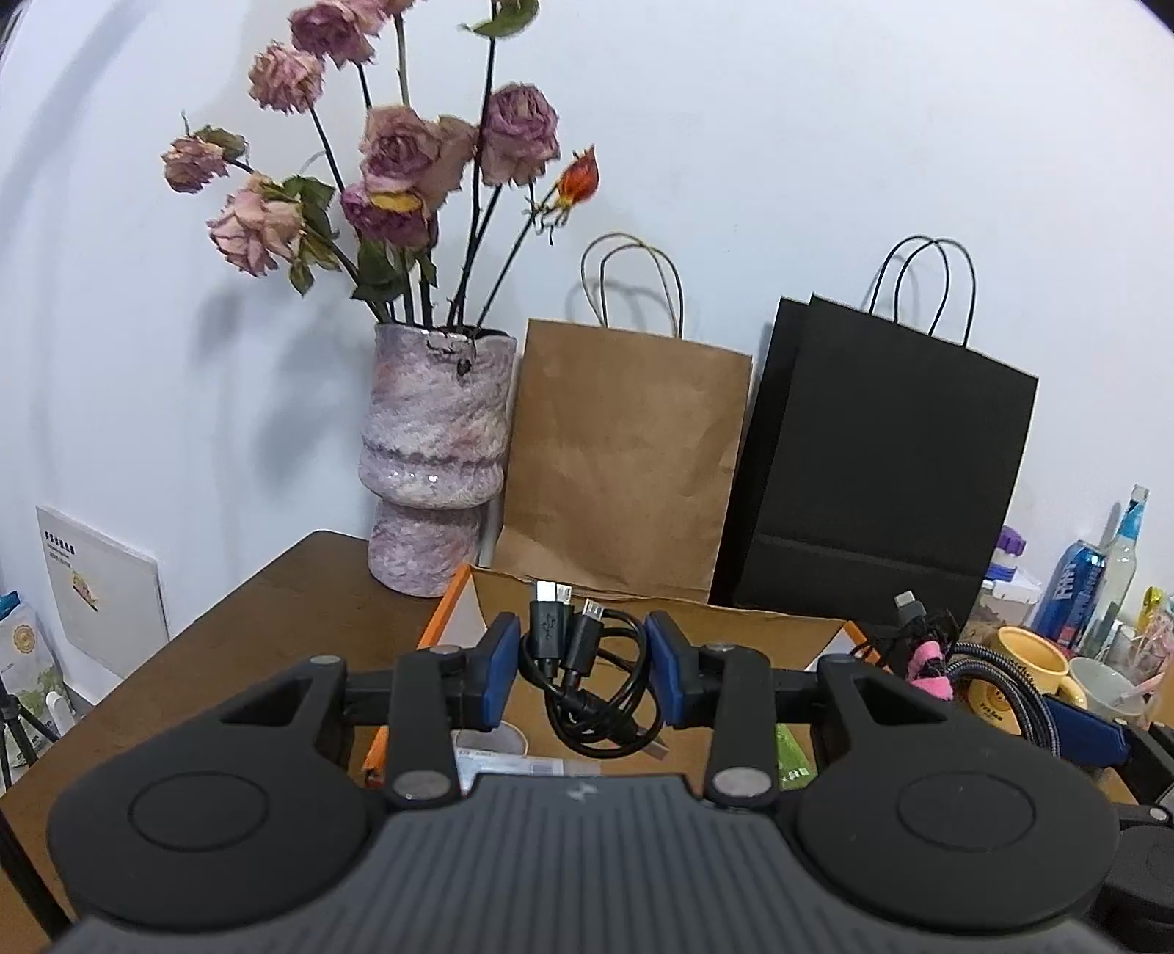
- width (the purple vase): 5.0 in
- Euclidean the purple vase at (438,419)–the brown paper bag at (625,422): 6.3 in
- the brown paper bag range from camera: 18.7 in
